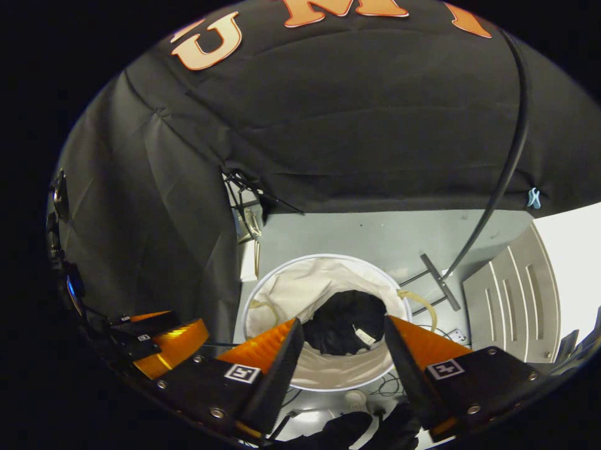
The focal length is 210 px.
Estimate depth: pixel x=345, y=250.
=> about 41.8 in
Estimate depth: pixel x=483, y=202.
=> about 28.6 in
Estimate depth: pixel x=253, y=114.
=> about 26.8 in
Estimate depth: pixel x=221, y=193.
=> about 41.7 in
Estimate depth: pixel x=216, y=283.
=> about 39.9 in
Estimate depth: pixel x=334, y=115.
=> about 24.4 in
